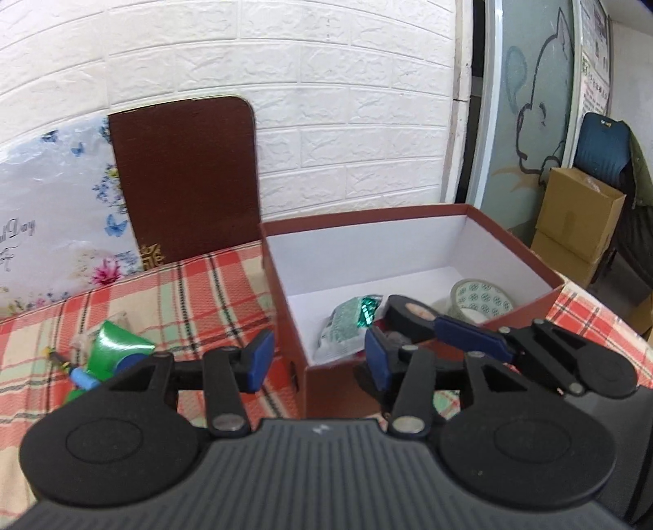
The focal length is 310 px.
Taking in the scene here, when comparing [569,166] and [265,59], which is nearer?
[265,59]

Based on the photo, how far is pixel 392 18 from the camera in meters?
0.433

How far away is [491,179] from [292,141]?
2.152 ft

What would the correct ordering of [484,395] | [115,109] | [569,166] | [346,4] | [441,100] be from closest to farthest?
[484,395] < [115,109] < [346,4] < [441,100] < [569,166]

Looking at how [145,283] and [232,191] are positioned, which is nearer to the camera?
[145,283]

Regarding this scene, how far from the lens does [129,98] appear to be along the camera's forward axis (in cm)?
32.0

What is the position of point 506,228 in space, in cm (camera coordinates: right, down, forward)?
(72.4, -13.8, 99.8)

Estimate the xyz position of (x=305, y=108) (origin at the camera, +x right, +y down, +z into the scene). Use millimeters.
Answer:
(-22, -263, 465)

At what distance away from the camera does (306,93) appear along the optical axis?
0.451m

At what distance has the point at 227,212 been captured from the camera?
18.17 inches

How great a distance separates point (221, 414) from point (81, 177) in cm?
42.9

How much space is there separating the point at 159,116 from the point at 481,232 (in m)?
0.470

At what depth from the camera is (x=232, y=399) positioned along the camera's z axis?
0.226ft

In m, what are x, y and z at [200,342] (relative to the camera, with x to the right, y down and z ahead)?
(-0.133, 0.088, 0.319)

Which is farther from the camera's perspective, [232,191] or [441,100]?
[441,100]

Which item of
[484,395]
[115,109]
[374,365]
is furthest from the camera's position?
[115,109]

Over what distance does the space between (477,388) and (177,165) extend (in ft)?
1.440

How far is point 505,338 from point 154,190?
1.468ft

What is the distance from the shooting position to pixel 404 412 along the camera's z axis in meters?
0.063

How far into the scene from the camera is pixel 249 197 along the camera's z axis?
46.9 cm

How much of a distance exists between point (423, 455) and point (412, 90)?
66.2 cm

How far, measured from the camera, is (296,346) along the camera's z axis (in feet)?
0.630

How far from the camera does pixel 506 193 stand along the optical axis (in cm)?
88.0
